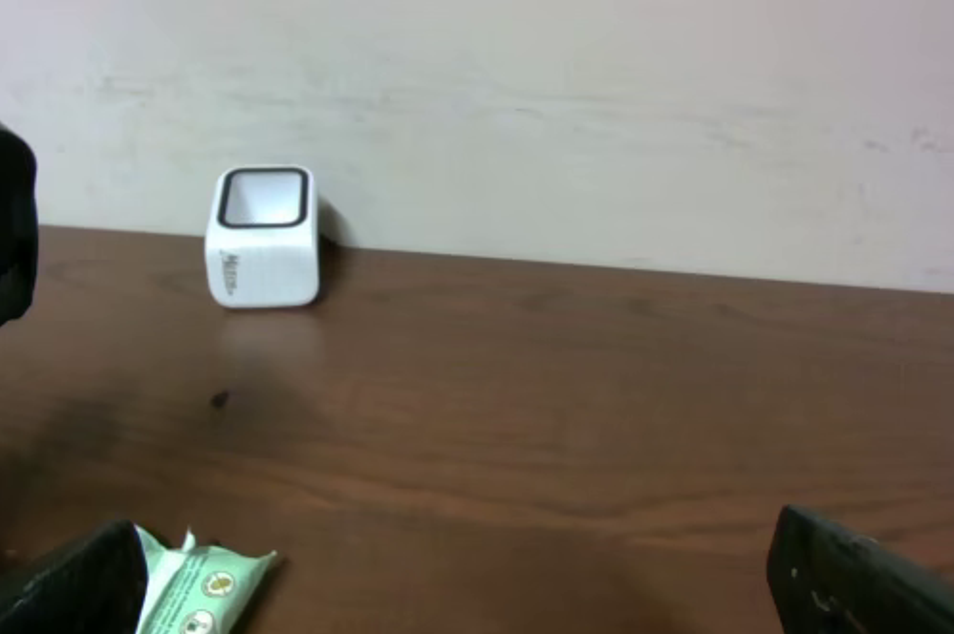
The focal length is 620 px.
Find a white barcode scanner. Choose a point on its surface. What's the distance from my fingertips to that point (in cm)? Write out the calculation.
Where the fingertips would meet: pixel (444, 568), depth: about 9.5 cm
White barcode scanner: pixel (262, 232), depth: about 49.1 cm
Ahead = object depth - fingertip depth = 49.1 - 9.5 = 39.6 cm
Right of the fingertips: about -14.4 cm
Down from the fingertips: about -12.1 cm
Straight-line distance = sqrt(ahead^2 + right^2 + down^2) = sqrt(39.6^2 + (-14.4)^2 + (-12.1)^2) = 43.8 cm
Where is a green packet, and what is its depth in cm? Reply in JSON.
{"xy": [203, 583], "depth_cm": 25.4}
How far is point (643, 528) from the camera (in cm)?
32.1
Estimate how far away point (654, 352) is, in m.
0.471
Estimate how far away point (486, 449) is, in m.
0.371
